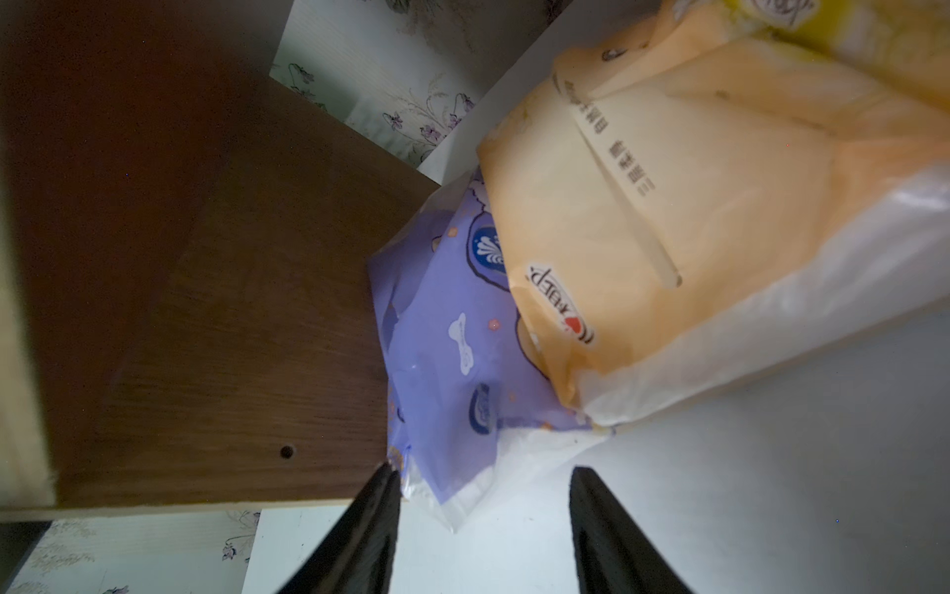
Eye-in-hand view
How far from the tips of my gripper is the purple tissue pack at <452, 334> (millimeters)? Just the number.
45
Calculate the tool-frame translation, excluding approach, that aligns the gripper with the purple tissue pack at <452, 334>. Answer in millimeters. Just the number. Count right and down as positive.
(-9, -24)
